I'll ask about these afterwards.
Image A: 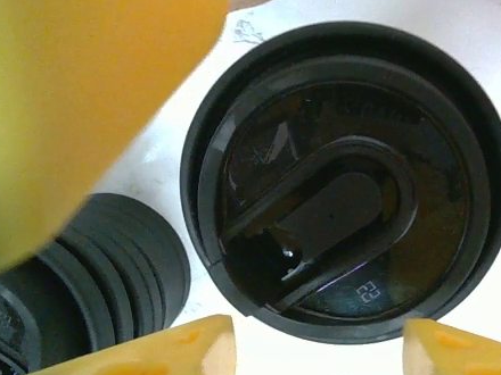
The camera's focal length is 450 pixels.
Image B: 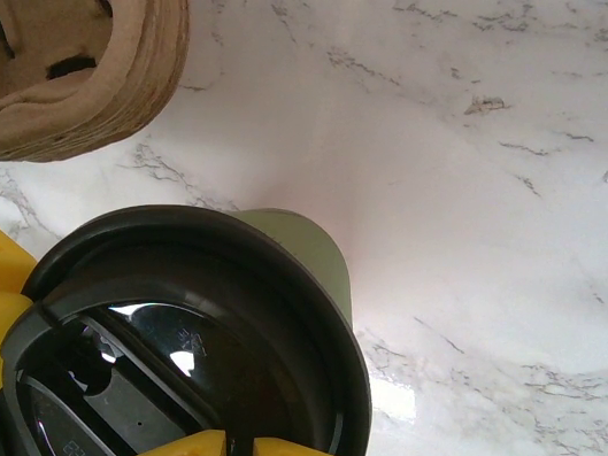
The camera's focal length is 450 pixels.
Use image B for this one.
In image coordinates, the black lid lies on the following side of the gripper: left.
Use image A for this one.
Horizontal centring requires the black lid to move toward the left.
